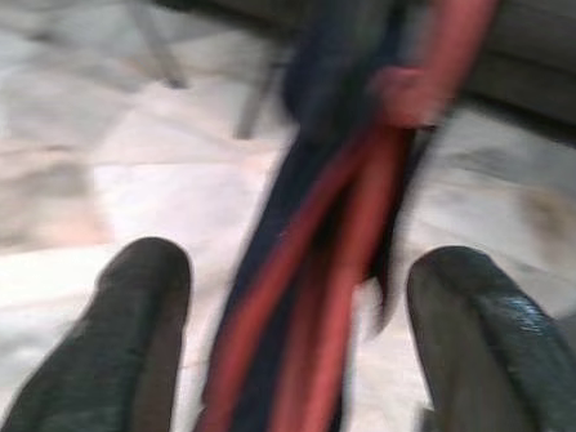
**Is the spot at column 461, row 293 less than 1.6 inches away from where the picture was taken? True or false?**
false

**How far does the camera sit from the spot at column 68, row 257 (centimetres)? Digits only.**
95.8

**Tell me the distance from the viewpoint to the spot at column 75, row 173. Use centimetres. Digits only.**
110.3

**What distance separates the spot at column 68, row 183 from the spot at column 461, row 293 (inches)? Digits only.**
43.8

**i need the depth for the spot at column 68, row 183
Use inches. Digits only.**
42.5

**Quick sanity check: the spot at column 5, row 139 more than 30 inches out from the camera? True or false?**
true

